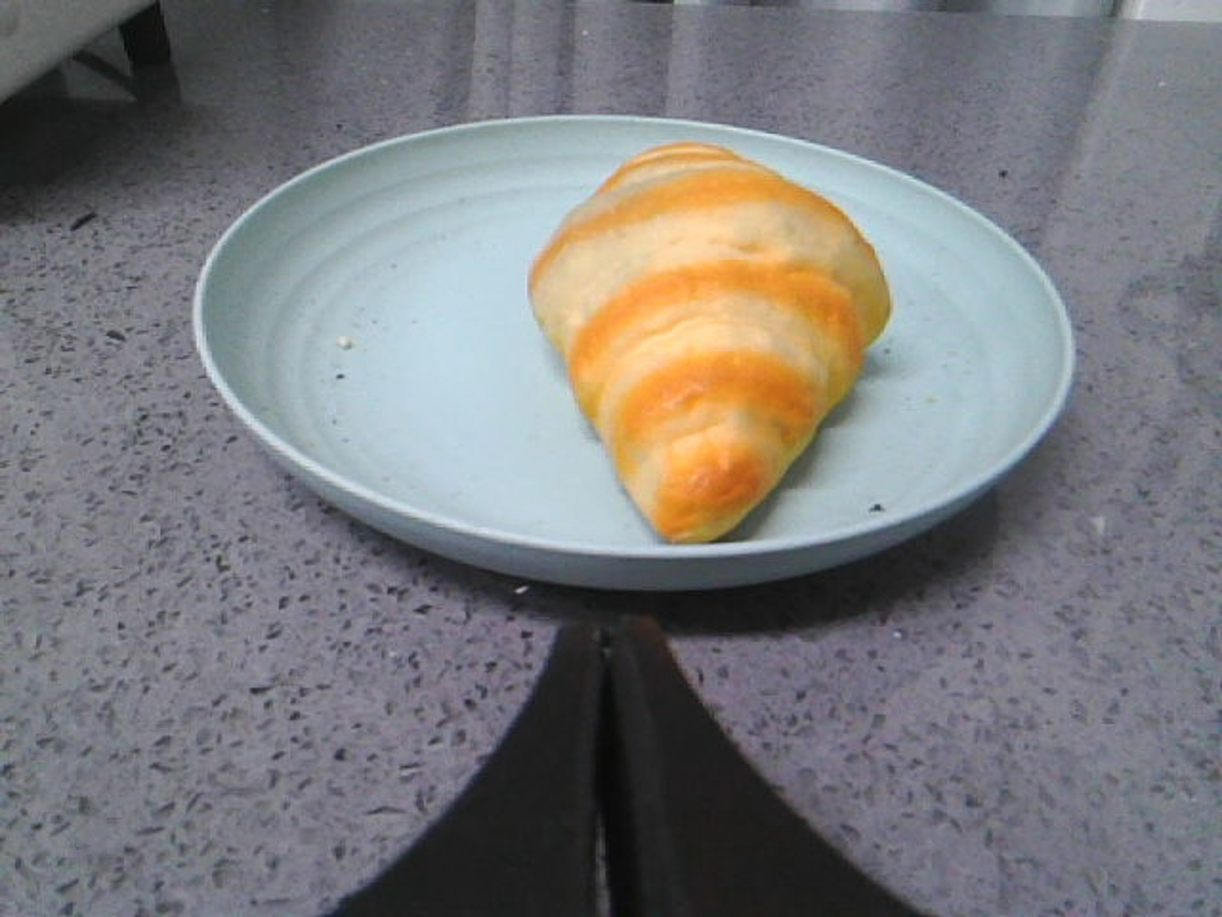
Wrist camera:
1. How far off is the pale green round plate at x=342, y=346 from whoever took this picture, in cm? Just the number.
23.6
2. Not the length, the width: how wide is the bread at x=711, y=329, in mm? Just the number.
73
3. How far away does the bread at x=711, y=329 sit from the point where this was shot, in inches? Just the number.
7.4
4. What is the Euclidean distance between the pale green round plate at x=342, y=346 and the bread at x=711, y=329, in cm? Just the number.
10.0
